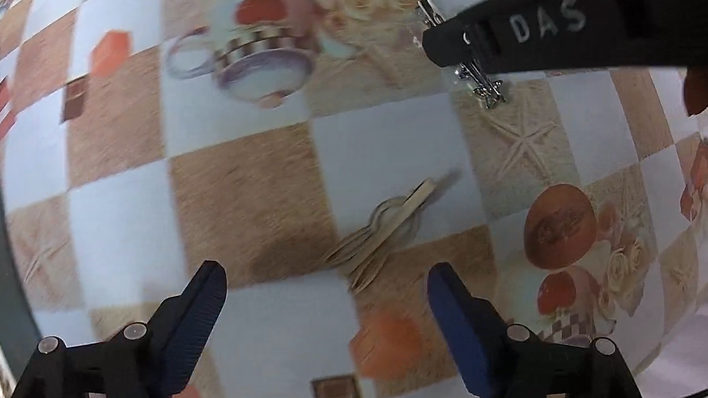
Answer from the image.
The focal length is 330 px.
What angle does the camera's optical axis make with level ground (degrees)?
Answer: 82 degrees
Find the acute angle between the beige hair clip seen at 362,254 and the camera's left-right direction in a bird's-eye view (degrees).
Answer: 44 degrees
